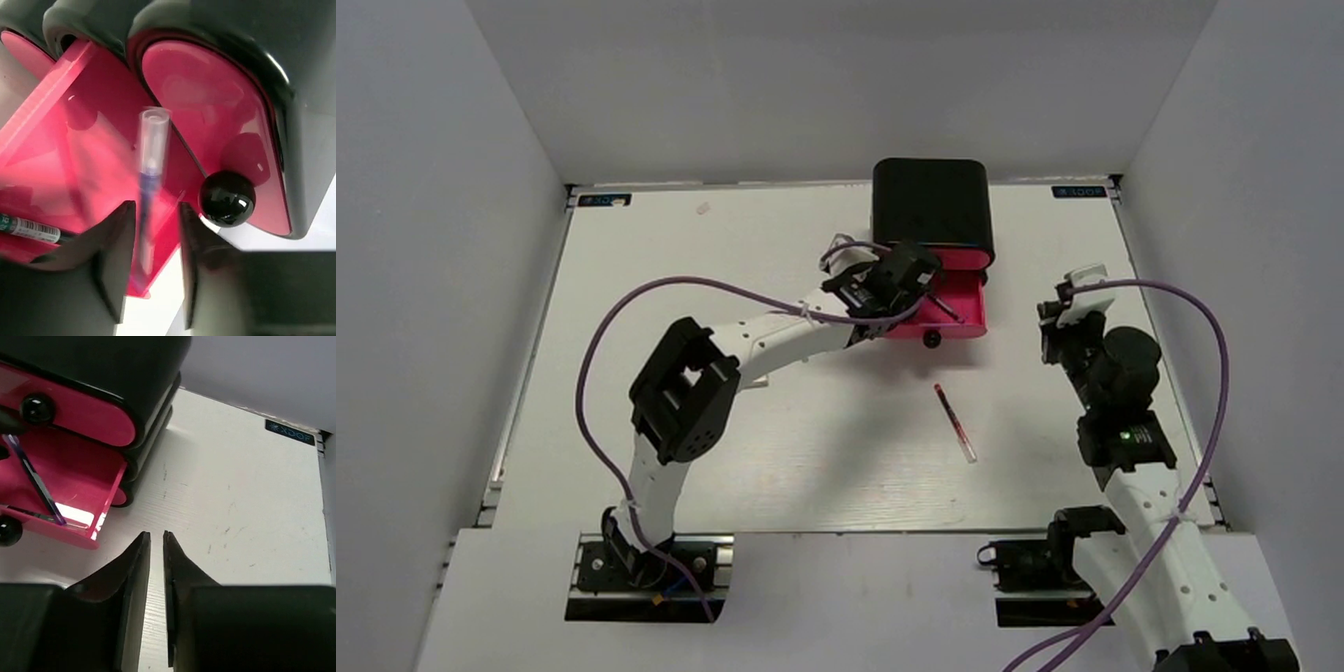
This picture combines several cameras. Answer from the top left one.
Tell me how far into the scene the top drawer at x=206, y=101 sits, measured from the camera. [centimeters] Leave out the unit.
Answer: 10.4
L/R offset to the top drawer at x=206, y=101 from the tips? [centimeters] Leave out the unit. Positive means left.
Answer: -2.0
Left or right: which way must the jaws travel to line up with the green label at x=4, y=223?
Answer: left
